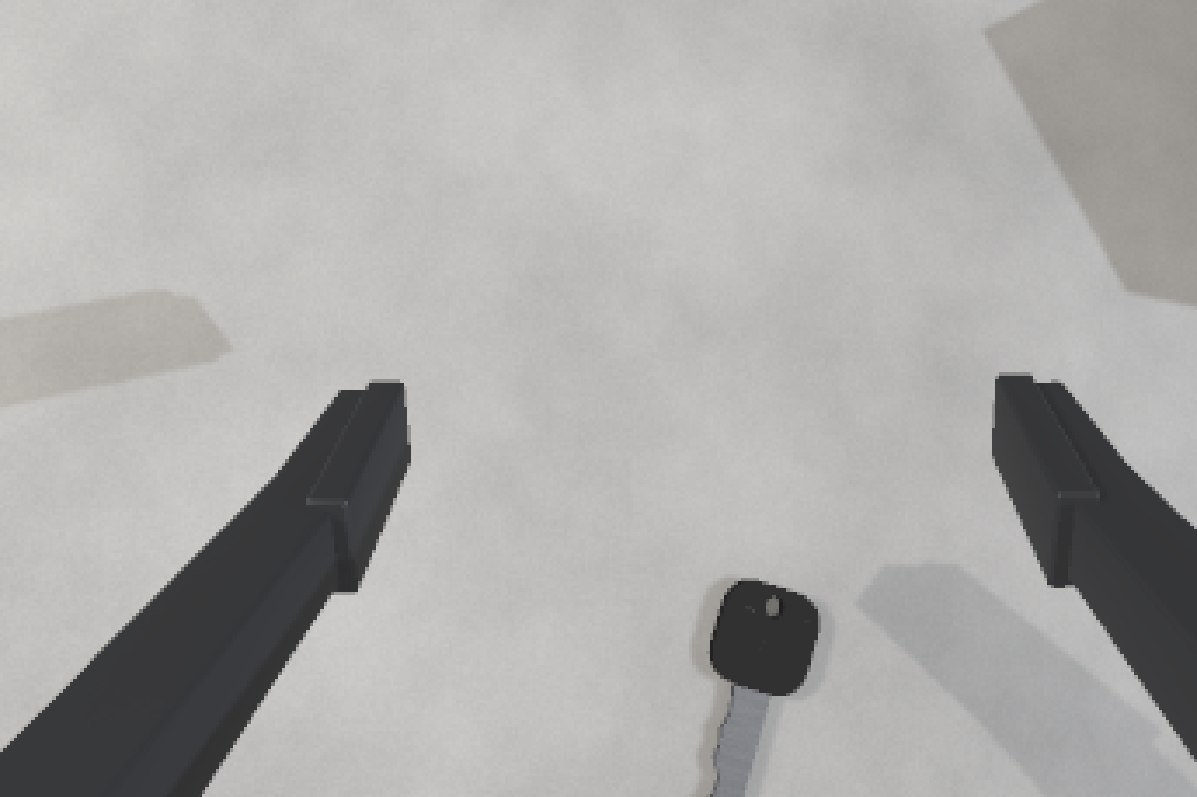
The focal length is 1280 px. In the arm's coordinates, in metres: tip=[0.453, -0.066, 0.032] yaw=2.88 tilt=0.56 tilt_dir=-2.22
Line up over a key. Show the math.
Key: at (753, 676)
Where the gripper would land: (603, 430)
Offset right in the picture ≈ 0.031 m
Offset up in the picture ≈ -0.049 m
Picture right, in the arm's axes = (cos(yaw), sin(yaw)) = (cos(2.88), sin(2.88)) = (-0.966, 0.259)
Picture up, in the arm's axes = (-sin(yaw), cos(yaw)) = (-0.259, -0.966)
Move = offset right × picture right + offset up × picture up = 0.031 × (-0.966, 0.259) + (-0.049) × (-0.259, -0.966) = (-0.017, 0.055) m
Goal = tip + move = (0.453, -0.066) + (-0.017, 0.055) = (0.436, -0.011) m
Distance to move = √((-0.017)² + 0.055²) = 0.058 m
Already lined up (within 0.02 m)? 0.058 ≥ 0.02, so no
